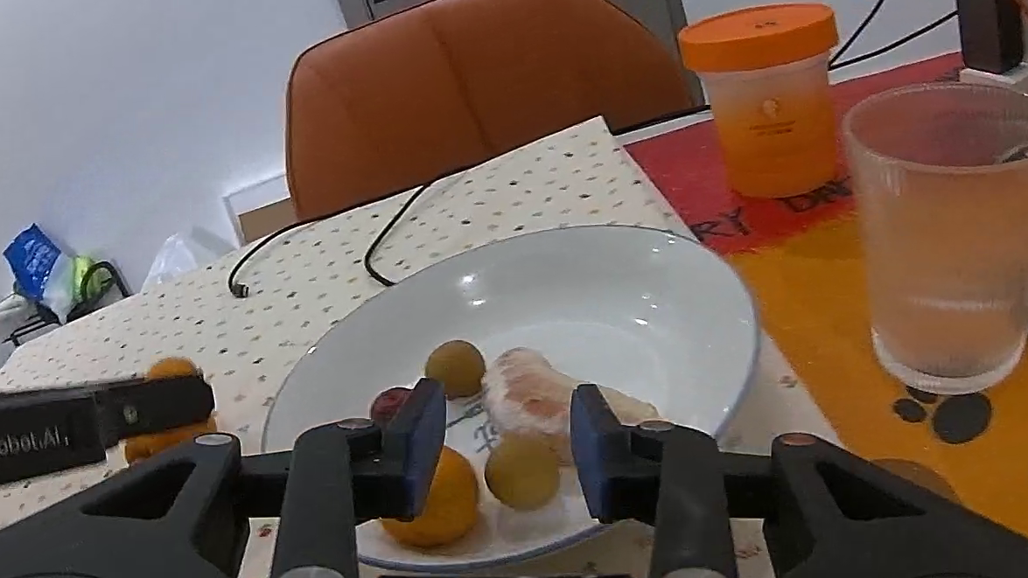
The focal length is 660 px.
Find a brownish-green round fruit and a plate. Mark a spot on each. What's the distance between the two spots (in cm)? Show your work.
Brownish-green round fruit: pixel (522, 472), depth ≈ 20.6 cm
Plate: pixel (662, 275), depth ≈ 28.9 cm
Gap across the image ≈ 8.9 cm
Depth gap = 28.9 − 20.6 = 8.3 cm
Distance = √(gap across the image² + depth gap²) = √(8.9² + 8.3²) = 12.2 cm
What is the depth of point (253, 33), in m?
1.630
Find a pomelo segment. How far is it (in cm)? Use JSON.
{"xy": [531, 402], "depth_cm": 24.4}
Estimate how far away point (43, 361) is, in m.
0.528
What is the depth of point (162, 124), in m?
1.689
